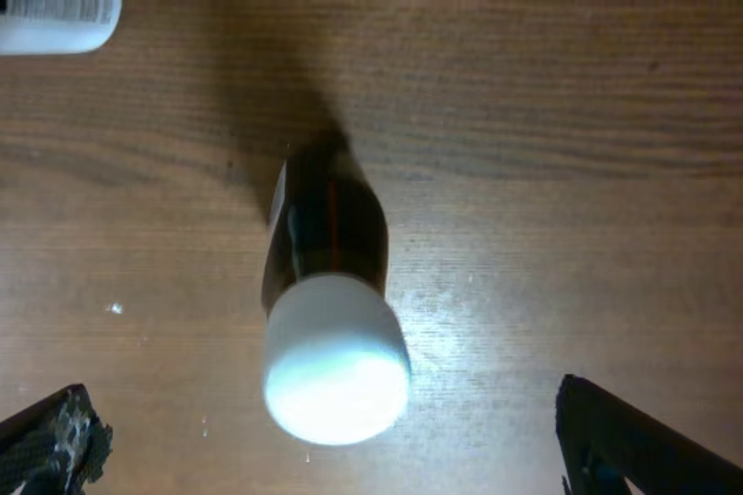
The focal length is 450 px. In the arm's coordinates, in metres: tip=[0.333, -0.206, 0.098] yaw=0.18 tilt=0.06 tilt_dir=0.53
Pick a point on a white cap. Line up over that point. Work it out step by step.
White cap: at (332, 343)
Spot straight below the gripper: (306, 410)
Error right in the picture ≈ 0.004 m
Error up in the picture ≈ 0.023 m
Picture right, in the arm's axes = (cos(yaw), sin(yaw)) = (cos(0.18), sin(0.18)) = (0.984, 0.179)
Picture up, in the arm's axes = (-sin(yaw), cos(yaw)) = (-0.179, 0.984)
Move = error right × picture right + error up × picture up = 0.004 × (0.984, 0.179) + 0.023 × (-0.179, 0.984) = (0.000, 0.023) m
Goal = tip + move = (0.333, -0.206) + (0.000, 0.023) = (0.333, -0.183) m
Distance to move = √(0.000² + 0.023²) = 0.023 m
Lined up before the move (within 0.02 m)? 0.023 ≥ 0.02, so no
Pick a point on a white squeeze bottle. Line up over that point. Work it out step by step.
White squeeze bottle: at (2, 21)
Spot straight below the gripper: (306, 410)
Error right in the picture ≈ -0.062 m
Error up in the picture ≈ 0.075 m
Picture right, in the arm's axes = (cos(yaw), sin(yaw)) = (cos(0.18), sin(0.18)) = (0.984, 0.179)
Picture up, in the arm's axes = (-sin(yaw), cos(yaw)) = (-0.179, 0.984)
Move = error right × picture right + error up × picture up = -0.062 × (0.984, 0.179) + 0.075 × (-0.179, 0.984) = (-0.074, 0.063) m
Goal = tip + move = (0.333, -0.206) + (-0.074, 0.063) = (0.259, -0.143) m
Distance to move = √((-0.074)² + 0.063²) = 0.097 m
Lined up before the move (within 0.02 m)? 0.097 ≥ 0.02, so no
